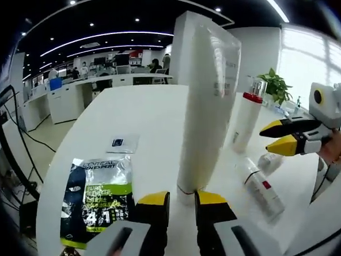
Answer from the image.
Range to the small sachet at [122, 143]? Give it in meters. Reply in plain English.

I'd say 0.241 meters.

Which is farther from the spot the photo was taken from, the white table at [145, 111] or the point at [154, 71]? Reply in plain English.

That's the point at [154, 71].

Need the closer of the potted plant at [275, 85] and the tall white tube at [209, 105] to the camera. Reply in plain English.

The tall white tube is closer to the camera.

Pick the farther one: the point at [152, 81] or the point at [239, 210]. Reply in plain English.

The point at [152, 81] is the more distant one.

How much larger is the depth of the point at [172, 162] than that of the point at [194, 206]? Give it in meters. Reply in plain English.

The point at [172, 162] is farther by 0.073 meters.

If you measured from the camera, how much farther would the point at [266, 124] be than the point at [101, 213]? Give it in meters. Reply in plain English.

Around 0.318 meters, I think.

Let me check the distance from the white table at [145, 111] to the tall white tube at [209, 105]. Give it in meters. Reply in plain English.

Around 0.354 meters.

